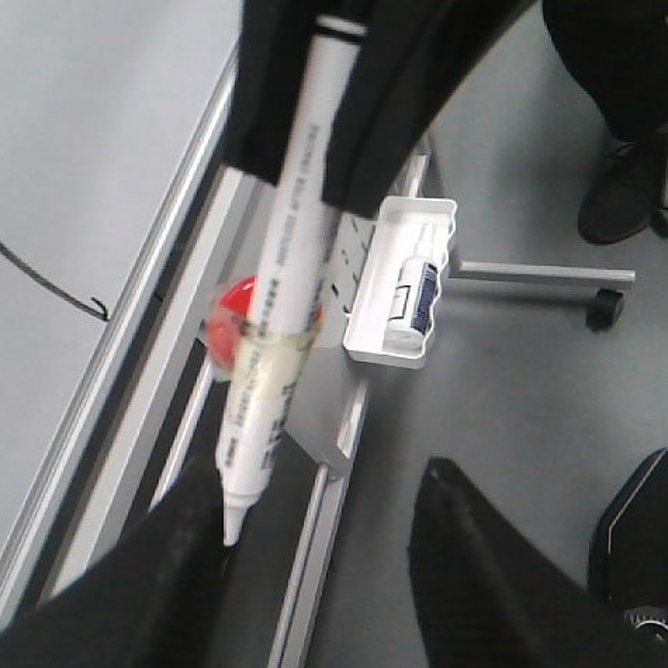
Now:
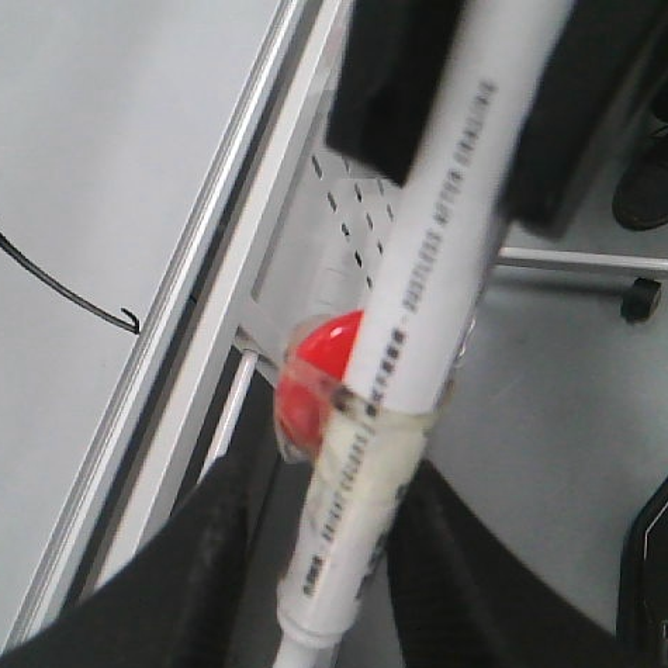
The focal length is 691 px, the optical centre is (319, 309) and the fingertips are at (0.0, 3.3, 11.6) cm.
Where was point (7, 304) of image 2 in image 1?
out of view
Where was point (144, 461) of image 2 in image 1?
[109, 450]
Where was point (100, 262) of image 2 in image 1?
[75, 256]
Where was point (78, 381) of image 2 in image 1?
[50, 361]
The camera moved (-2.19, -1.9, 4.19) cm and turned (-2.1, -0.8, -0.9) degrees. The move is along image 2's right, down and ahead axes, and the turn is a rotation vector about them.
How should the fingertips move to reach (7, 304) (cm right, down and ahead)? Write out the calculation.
Same point in image 1: out of view, so can't triangulate
Depth by eye ≈ 24.8 cm
Right of the camera = (x - centre x) * depth / focal length = (7 - 319) * 24.8 / 691 = -11.2 cm
Down from the camera = (y - centre y) * depth / focal length = (304 - 309) * 24.8 / 691 = -0.2 cm
From the fingertips = (right, down, depth) - fingertips = (-11.2, -0.2, 24.8) - (0.0, 3.3, 11.6) = (-11.2, -3.5, 13.2) cm
Between the fingers? no
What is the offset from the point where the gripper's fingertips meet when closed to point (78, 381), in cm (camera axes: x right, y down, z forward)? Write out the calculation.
Same point in image 1: (50, 361)
Lens distortion: small
Corrected for the turn = (50, 361) rotated by (2.1, 0.8, 0.9) degrees = (61, 331)
Parallax in y = 331 - 381 = -50 px
Pixels from centre = 331 - 309 = 22 px
Depth = (focal length * move down - pixels from centre * move ahead) / parallax = (691 * (-1.9) - 22 * 4.19) / (-50) = (-1312.9 - 92.18) / (-50) = -1405.08 / (-50) = 28.1 cm
Right of the camera = (x - centre x) * depth / focal length = (78 - 319) * 28.1 / 691 = -9.8 cm
Down from the camera = (y - centre y) * depth / focal length = (381 - 309) * 28.1 / 691 = 2.9 cm
From the fingertips = (right, down, depth) - fingertips = (-9.8, 2.9, 28.1) - (0.0, 3.3, 11.6) = (-9.8, -0.4, 16.5) cm
Between the fingers? no
